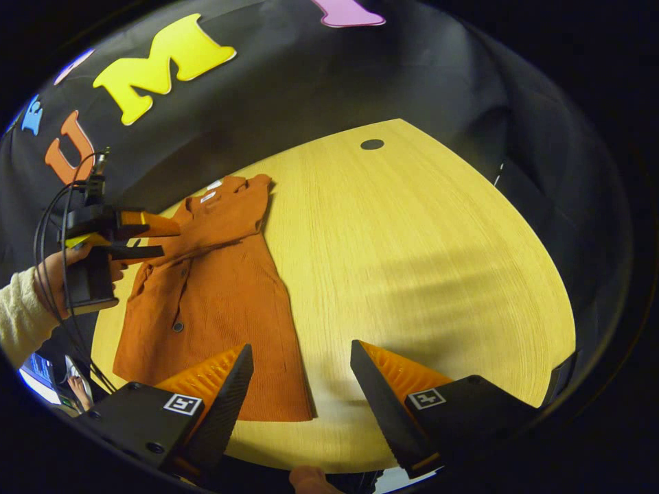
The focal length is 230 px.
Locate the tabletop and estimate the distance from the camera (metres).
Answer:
(371, 145), 0.454 metres

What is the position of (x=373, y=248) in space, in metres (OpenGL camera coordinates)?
(0.057, -0.002, -0.279)

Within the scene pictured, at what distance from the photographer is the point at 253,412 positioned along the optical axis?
167 mm

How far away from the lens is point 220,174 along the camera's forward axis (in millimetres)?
604

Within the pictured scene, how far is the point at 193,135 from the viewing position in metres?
0.431

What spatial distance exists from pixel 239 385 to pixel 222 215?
0.409m

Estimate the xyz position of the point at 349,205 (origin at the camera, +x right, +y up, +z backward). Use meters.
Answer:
(0.034, 0.075, -0.346)

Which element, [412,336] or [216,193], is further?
[216,193]

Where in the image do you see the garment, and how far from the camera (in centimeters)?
[216, 301], 29.2 centimeters

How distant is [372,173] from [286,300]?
0.961 feet

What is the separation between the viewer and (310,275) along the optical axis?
28.4 cm

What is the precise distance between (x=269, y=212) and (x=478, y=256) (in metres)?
0.360

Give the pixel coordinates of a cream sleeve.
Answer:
(17, 315)

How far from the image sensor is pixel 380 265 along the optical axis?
0.260m

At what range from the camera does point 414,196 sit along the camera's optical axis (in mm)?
312

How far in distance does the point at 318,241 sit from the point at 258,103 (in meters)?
0.427

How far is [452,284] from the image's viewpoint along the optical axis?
8.37 inches

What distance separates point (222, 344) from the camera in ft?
0.781

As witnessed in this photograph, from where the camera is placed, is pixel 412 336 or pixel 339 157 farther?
pixel 339 157

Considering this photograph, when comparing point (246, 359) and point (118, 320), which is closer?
point (246, 359)
